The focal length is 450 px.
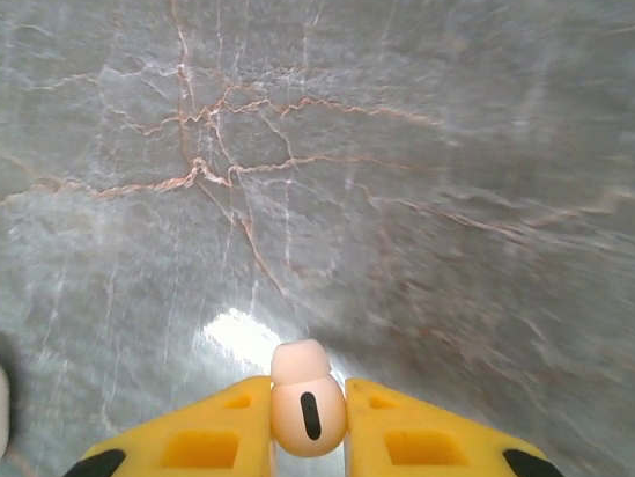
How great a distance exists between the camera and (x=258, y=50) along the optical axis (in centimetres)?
12.3

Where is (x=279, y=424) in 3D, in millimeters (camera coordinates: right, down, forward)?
(-7, 34, 84)

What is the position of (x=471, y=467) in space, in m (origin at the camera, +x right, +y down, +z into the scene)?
(0.021, 0.031, 0.061)

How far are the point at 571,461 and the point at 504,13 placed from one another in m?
0.104

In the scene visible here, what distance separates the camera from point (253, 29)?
0.123m

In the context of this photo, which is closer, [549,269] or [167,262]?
[549,269]

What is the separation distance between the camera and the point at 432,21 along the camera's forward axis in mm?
108

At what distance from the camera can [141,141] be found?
137 millimetres

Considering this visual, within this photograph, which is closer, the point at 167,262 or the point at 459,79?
the point at 459,79

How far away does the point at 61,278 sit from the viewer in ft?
0.496

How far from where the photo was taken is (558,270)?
10.3 centimetres

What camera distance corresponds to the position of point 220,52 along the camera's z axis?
0.126m

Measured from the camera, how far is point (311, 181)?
0.120 meters

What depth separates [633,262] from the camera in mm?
98

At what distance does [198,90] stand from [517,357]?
0.362 ft

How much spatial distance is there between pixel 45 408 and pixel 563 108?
0.184 meters

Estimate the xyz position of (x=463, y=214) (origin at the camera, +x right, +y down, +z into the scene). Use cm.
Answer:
(3.5, -0.6, 10.9)

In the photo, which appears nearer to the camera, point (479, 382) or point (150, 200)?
point (479, 382)

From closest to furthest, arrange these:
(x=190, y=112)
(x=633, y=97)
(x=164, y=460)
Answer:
1. (x=164, y=460)
2. (x=633, y=97)
3. (x=190, y=112)

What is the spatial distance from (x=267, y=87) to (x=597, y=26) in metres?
0.079

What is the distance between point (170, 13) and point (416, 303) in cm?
10.8

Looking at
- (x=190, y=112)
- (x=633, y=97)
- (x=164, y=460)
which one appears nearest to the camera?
(x=164, y=460)

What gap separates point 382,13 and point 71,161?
10.8 centimetres
